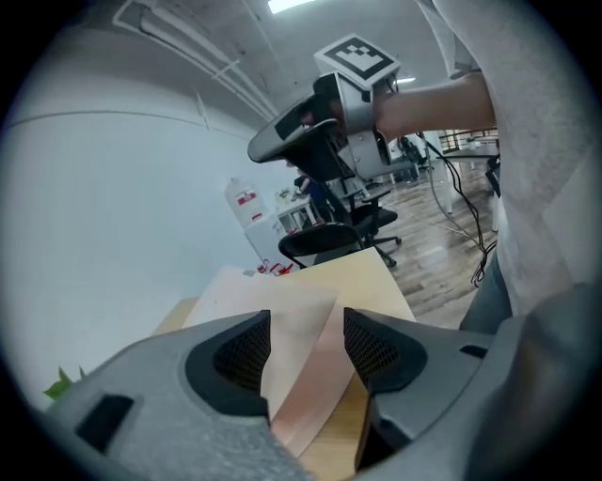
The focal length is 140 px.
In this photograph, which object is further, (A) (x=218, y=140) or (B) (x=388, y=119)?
(A) (x=218, y=140)

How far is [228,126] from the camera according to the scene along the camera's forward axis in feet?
5.264

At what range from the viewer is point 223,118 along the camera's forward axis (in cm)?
152.4

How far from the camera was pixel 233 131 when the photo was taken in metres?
1.727

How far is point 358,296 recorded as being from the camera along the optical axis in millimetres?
279

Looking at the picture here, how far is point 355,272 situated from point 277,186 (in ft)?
9.063

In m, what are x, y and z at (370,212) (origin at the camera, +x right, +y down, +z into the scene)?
(0.659, -0.282, 1.346)

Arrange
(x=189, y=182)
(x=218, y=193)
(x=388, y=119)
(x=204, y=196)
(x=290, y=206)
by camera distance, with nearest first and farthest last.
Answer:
(x=388, y=119), (x=189, y=182), (x=204, y=196), (x=218, y=193), (x=290, y=206)

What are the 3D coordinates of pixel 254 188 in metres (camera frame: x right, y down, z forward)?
(-0.505, -0.527, 1.333)

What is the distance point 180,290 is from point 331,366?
925 mm

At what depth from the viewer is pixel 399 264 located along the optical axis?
4.025ft

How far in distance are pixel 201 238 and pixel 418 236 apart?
215.3cm

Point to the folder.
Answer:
[293, 318]

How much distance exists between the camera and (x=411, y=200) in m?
2.246

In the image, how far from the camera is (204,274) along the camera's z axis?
85.7 cm

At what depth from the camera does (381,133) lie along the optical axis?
0.398 ft

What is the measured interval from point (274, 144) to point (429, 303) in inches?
48.96

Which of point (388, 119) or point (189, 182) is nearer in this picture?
point (388, 119)
